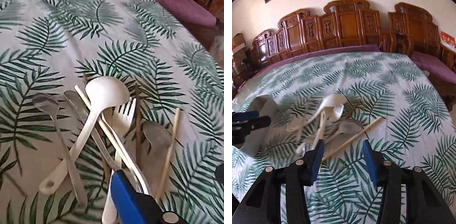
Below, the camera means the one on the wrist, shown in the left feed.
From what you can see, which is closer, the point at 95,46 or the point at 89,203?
the point at 89,203

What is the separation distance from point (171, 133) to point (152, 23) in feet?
0.988

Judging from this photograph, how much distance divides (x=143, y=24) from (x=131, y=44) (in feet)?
0.366

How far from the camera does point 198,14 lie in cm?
100.0

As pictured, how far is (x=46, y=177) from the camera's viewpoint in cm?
19.9

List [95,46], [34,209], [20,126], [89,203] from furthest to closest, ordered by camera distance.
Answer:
[95,46] > [20,126] > [89,203] > [34,209]

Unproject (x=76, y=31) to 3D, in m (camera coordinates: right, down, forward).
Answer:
(-0.056, -0.137, 0.357)

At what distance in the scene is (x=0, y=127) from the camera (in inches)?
8.30

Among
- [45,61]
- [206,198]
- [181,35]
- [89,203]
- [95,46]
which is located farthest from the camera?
[181,35]

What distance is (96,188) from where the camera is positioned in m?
0.212

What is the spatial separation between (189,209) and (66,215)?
5.77 inches

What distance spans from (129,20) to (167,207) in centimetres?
37.6

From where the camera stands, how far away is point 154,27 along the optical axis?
0.475 meters

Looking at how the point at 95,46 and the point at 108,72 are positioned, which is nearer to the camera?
the point at 108,72

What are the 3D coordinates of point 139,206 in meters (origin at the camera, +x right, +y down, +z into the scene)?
(0.014, 0.042, 0.094)

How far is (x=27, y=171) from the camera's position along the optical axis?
0.642 ft

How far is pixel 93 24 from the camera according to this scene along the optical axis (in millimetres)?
393

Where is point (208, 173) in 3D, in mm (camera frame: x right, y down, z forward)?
(138, 80, 277)

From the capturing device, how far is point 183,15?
94.0cm

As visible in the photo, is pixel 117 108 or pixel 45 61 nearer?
pixel 117 108

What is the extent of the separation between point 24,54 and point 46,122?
119 mm

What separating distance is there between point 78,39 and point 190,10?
86.6 centimetres

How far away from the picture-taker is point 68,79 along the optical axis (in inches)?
11.23
